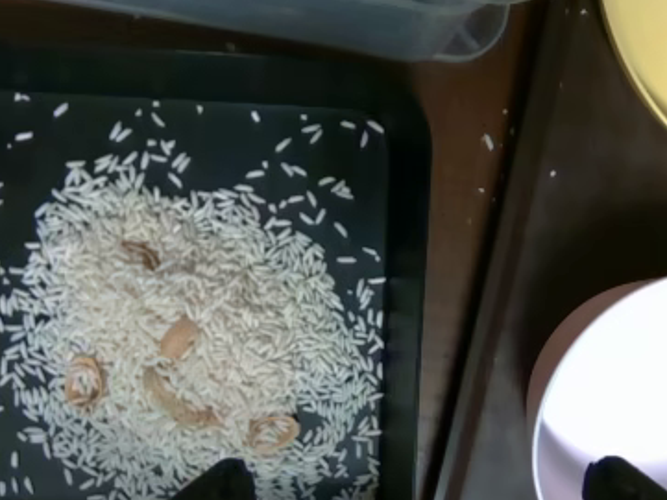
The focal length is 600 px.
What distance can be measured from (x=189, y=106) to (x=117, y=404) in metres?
0.115

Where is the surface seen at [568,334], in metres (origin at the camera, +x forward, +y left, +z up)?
(0.214, -0.088, -0.032)

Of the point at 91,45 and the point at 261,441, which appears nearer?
the point at 91,45

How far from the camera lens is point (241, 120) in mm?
226

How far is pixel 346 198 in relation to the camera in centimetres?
22.9

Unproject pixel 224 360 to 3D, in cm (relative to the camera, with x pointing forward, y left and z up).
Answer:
(23.3, 4.0, -4.2)

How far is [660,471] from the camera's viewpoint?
238 mm

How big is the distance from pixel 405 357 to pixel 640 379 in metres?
0.101

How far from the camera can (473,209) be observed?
9.09 inches

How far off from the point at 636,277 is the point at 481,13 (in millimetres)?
121

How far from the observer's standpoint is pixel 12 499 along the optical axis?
243mm

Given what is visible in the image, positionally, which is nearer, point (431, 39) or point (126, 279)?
point (431, 39)

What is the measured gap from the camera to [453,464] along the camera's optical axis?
239 millimetres

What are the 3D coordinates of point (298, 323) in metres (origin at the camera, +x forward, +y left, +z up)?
(0.233, 0.013, -0.028)

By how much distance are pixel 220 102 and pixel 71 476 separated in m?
0.154

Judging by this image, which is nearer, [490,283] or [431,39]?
[431,39]

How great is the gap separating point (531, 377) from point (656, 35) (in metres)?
0.142

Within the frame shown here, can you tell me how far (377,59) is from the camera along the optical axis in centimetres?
21.8

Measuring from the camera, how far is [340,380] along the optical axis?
0.236 m

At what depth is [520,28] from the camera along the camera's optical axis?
0.733ft

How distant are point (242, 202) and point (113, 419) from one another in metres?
0.097
